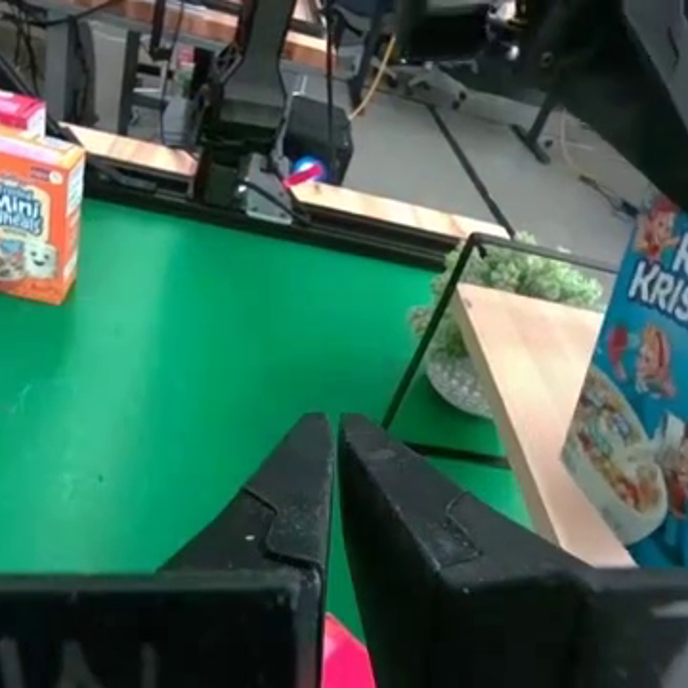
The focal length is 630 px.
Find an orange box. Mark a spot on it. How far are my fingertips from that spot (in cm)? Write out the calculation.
Where the fingertips would meet: pixel (350, 449), depth ≈ 10.9 cm
Orange box: pixel (20, 165), depth ≈ 43.6 cm
Ahead = object depth − fingertip depth = 43.6 − 10.9 = 32.7 cm
Right of the fingertips ≈ -20.0 cm
Down from the fingertips ≈ -14.3 cm
Straight-line distance = √(ahead² + right² + down²) = √(32.7² + (-20.0)² + (-14.3)²) = 40.9 cm
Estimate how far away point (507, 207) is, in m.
3.44
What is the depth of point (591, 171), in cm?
423.0
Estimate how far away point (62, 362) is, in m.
0.46
